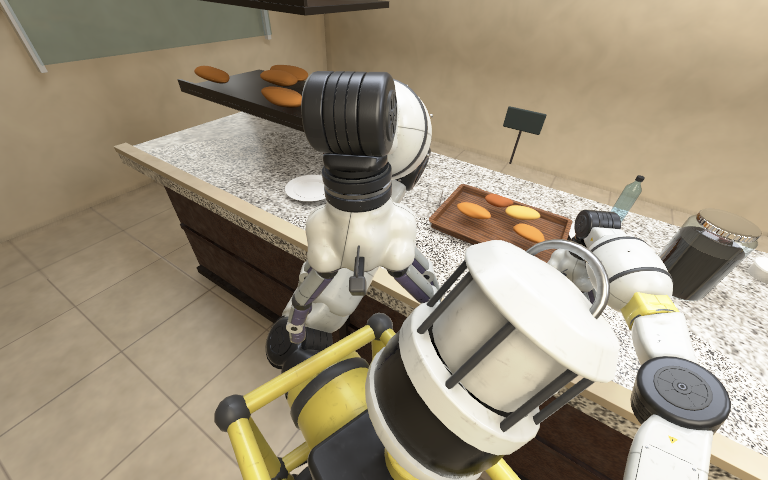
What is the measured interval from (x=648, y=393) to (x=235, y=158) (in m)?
2.020

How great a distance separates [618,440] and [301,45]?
506.8 centimetres

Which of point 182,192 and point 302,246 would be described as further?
point 182,192

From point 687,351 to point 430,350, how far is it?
0.579m

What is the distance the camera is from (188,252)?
265.3 centimetres

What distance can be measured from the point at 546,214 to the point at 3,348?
3.195m

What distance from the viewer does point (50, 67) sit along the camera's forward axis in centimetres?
250.0

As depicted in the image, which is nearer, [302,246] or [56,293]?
[302,246]

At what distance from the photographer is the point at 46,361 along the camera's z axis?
1899 mm

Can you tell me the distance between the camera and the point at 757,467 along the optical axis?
2.497 ft

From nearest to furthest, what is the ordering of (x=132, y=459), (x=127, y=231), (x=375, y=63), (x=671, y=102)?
(x=132, y=459) < (x=127, y=231) < (x=671, y=102) < (x=375, y=63)

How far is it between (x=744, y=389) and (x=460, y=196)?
1182 mm

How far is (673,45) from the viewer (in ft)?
9.377

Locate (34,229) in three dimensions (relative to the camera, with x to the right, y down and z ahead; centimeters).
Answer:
(-301.9, -9.1, 278.3)

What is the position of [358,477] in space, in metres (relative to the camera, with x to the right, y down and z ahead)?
(-0.039, 0.360, 0.488)

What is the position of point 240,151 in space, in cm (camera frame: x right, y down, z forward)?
(-87.3, -53.8, 195.9)

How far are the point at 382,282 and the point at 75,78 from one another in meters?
3.282

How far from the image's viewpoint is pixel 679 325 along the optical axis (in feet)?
2.028

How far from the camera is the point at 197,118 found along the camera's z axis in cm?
359.1

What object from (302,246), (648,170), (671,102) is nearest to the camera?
(302,246)

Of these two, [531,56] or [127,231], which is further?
[531,56]

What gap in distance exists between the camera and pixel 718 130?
2.987 meters

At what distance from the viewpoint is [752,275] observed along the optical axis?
4.296 feet
